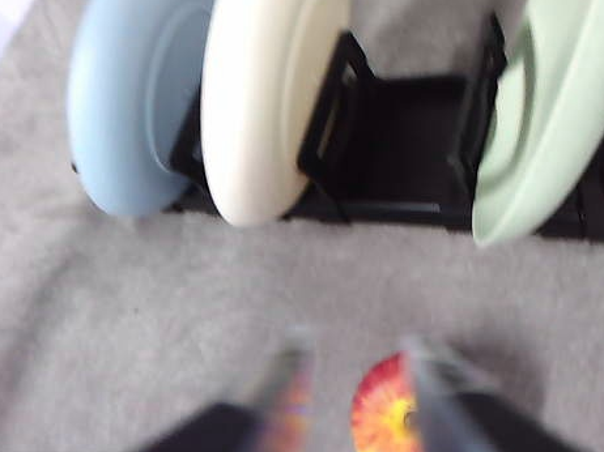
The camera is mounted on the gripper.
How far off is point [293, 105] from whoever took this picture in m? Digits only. 0.330
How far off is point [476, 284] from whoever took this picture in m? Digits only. 0.348
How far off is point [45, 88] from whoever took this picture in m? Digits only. 0.754
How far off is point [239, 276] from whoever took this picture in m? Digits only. 0.452
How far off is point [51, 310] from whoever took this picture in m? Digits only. 0.557
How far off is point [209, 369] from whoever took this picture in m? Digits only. 0.430
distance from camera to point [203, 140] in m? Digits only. 0.295
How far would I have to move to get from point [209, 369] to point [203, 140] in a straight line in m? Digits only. 0.199
